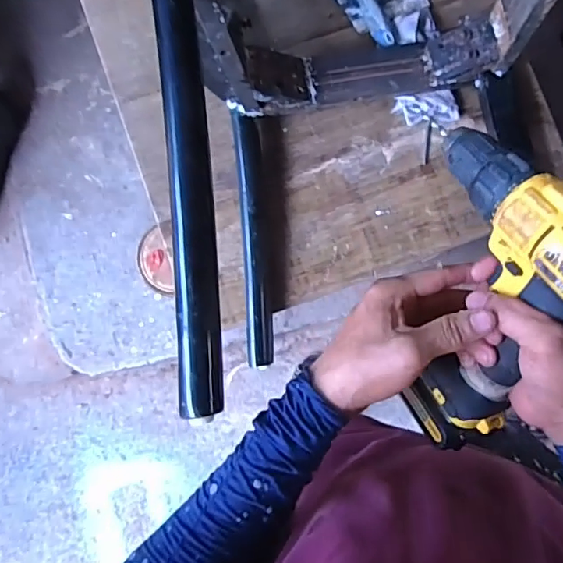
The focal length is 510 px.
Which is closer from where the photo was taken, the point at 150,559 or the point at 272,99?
the point at 150,559

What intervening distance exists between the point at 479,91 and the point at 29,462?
4.570 ft

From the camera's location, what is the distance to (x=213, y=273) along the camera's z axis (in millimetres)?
386

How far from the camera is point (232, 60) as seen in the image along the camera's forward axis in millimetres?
560

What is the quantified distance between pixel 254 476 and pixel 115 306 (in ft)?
3.286

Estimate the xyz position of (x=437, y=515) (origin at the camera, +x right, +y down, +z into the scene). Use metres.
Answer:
(0.105, 0.153, 0.334)

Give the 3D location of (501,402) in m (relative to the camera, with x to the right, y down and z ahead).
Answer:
(0.173, 0.094, 0.388)

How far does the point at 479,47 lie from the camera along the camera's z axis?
0.666 meters

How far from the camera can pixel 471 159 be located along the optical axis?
0.365 meters

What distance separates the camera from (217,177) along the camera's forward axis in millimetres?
754

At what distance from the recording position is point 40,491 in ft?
4.597

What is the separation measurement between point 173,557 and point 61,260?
108.1 centimetres

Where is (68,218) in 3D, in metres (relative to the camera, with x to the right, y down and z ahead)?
(-0.505, -0.154, 1.274)

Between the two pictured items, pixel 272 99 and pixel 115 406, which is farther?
pixel 115 406

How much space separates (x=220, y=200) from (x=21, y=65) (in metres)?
0.882

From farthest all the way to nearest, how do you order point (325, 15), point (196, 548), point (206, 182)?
point (325, 15) → point (206, 182) → point (196, 548)

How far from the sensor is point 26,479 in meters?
1.414

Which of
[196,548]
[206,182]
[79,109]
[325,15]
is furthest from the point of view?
[79,109]

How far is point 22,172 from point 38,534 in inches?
36.50

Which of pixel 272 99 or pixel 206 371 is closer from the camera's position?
pixel 206 371

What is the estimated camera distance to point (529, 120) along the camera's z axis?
2.362 feet

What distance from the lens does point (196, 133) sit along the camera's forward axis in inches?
15.34

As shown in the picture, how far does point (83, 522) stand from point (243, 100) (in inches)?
47.68
